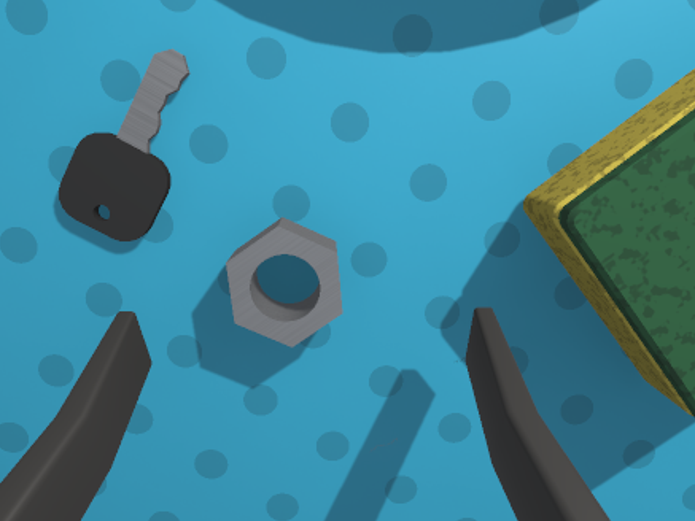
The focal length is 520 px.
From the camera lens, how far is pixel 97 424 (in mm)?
101

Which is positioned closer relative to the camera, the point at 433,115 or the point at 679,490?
the point at 433,115

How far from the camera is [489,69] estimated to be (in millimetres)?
125

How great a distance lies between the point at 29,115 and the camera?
0.12m

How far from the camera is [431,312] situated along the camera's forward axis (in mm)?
139

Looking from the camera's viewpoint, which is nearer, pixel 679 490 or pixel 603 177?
pixel 603 177

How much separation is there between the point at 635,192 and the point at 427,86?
5.2 cm

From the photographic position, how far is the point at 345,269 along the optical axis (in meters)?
0.14

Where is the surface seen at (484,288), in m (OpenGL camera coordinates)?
(0.036, -0.007, -0.138)

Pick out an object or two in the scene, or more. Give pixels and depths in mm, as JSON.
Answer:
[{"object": "key", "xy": [126, 161], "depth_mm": 123}, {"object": "nut", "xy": [274, 312], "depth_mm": 128}]

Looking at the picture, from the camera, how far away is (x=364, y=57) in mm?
123

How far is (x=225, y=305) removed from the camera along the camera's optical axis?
0.14m

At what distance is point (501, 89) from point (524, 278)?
4.8 centimetres

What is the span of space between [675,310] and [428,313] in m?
0.06

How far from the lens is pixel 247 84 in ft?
0.41

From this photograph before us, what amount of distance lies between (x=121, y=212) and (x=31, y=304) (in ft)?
0.12

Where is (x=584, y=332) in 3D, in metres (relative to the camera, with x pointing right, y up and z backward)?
(0.064, -0.020, -0.143)
